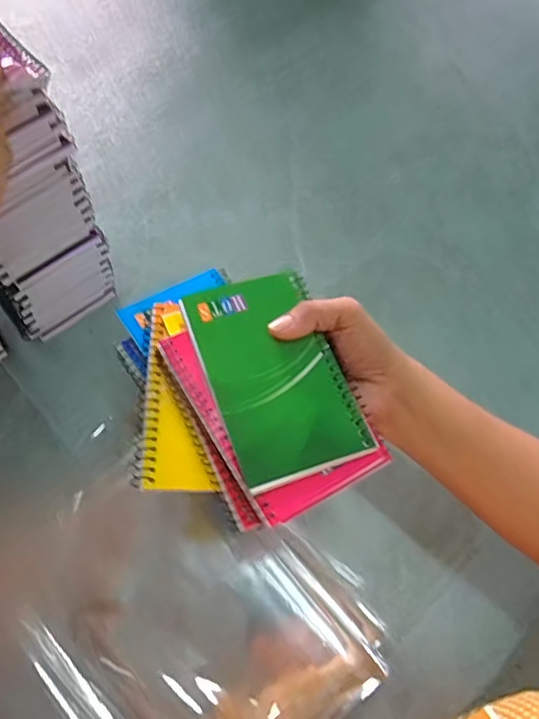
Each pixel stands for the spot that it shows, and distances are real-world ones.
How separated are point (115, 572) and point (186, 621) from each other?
71 mm

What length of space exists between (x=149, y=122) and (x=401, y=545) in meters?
0.535

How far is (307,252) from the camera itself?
567mm

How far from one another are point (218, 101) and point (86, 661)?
601mm

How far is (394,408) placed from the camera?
1.156ft

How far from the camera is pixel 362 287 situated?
0.551 m

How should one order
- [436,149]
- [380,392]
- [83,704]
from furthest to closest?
[436,149] → [83,704] → [380,392]

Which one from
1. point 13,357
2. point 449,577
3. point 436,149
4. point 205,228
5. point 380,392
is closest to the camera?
point 380,392

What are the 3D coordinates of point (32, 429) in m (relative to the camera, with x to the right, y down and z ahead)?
(-0.214, 0.063, 0.495)

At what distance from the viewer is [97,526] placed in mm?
459

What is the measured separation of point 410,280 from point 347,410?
0.279 metres

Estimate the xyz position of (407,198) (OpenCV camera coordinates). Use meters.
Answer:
(0.152, -0.178, 0.606)

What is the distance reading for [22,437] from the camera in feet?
1.611

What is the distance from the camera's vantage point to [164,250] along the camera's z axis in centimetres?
57.2

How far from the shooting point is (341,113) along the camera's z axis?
654mm

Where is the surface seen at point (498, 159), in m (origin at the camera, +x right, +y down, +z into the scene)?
(0.262, -0.229, 0.628)

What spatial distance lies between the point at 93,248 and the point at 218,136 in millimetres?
240

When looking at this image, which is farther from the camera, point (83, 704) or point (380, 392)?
point (83, 704)

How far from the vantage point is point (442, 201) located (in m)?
0.605

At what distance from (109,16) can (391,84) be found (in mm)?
374

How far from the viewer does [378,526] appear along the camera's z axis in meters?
0.468

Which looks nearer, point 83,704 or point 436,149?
point 83,704

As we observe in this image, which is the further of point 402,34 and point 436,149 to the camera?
point 402,34
